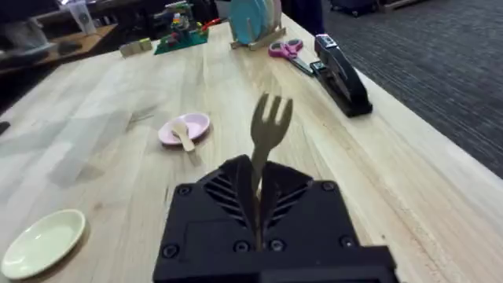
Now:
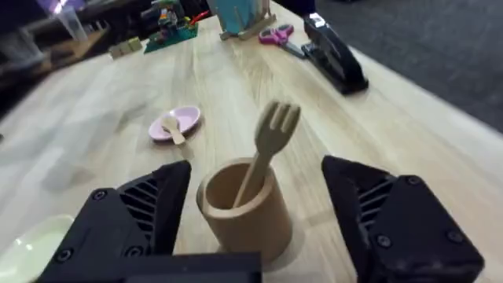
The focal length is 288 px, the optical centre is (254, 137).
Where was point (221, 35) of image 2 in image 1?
[231, 44]
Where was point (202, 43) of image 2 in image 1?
[212, 50]
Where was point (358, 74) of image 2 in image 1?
[363, 98]
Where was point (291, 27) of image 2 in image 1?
[300, 43]
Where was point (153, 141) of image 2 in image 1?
[162, 145]
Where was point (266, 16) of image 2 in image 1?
[277, 28]
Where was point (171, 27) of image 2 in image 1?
[182, 30]
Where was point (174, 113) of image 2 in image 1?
[183, 119]
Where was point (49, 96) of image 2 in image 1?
[58, 88]
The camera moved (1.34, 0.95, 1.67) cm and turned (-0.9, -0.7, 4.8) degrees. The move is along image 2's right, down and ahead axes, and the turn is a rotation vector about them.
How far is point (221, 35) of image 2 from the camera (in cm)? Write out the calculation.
Same point in image 1: (231, 44)
Lens distortion: small
Without the rotation = (231, 44) rotated by (0.9, 0.7, -4.8) degrees = (227, 41)
Parallax in x = 227 - 221 = 6 px, too small to triangulate
Depth ≈ 70.2 cm
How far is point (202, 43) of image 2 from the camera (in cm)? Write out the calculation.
Same point in image 1: (212, 50)
Lens distortion: small
Without the rotation = (212, 50) rotated by (0.9, 0.7, -4.8) degrees = (208, 49)
Parallax in x = 208 - 202 = 6 px, too small to triangulate
Depth ≈ 73.9 cm
